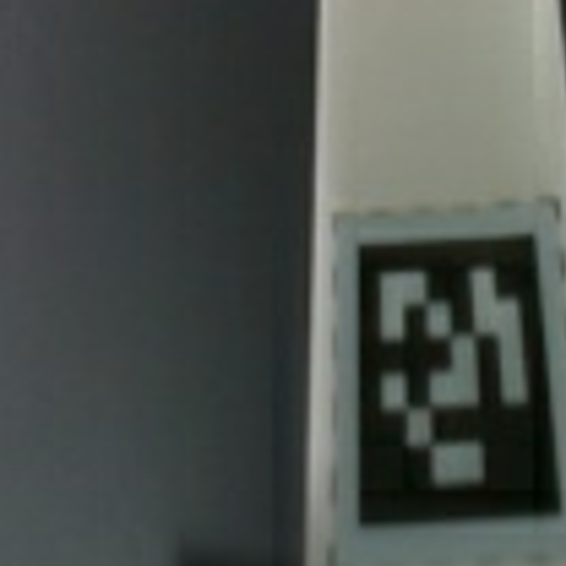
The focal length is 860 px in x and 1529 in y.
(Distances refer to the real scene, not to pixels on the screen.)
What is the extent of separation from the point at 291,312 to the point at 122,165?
0.065 meters

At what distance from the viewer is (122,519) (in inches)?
15.03

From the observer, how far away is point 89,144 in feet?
0.956

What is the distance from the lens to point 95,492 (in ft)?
1.231

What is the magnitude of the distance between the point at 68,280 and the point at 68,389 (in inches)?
1.43

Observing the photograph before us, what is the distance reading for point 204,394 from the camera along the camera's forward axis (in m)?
0.339

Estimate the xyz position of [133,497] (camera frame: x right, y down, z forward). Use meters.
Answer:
(-0.062, 0.051, 0.375)

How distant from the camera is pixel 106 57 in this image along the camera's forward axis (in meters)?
0.275

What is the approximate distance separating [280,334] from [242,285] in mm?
19

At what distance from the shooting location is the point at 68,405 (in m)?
0.352

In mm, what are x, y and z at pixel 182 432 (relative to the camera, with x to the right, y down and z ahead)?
(-39, 33, 352)

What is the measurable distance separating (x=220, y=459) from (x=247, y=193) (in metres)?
0.087

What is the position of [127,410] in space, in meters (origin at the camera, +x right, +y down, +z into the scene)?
(-0.060, 0.028, 0.349)

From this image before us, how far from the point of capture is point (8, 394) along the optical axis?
35.3cm

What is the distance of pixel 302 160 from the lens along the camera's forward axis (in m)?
0.282

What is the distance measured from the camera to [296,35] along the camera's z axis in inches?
10.30
